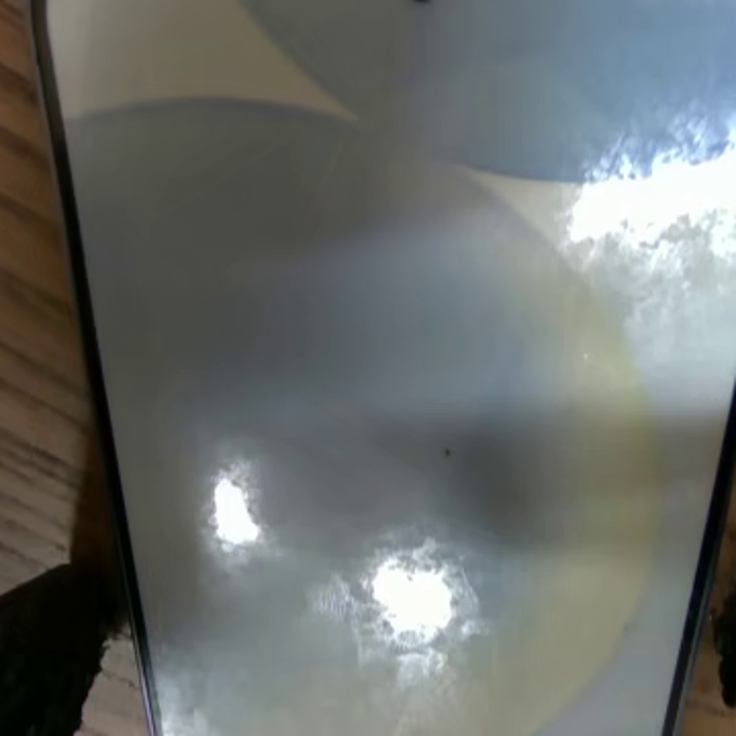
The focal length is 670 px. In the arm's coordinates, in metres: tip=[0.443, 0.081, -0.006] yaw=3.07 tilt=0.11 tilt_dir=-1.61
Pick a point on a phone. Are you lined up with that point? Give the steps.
Phone: at (414, 665)
Where the gripper would land: (418, 603)
Offset right in the image ≈ 0.000 m
Offset up in the image ≈ -0.007 m
Image right, in the arm's axes = (cos(yaw), sin(yaw)) = (cos(3.07), sin(3.07)) = (-0.997, 0.072)
Image up, in the arm's axes = (-sin(yaw), cos(yaw)) = (-0.072, -0.997)
Move = offset right × image right + offset up × image up = 0.000 × (-0.997, 0.072) + (-0.007) × (-0.072, -0.997) = (0.001, 0.007) m
Goal = tip + move = (0.443, 0.081) + (0.001, 0.007) = (0.444, 0.088) m
Distance to move = √(0.001² + 0.007²) = 0.007 m
Lined up (within 0.02 m)? 0.007 < 0.02, so yes
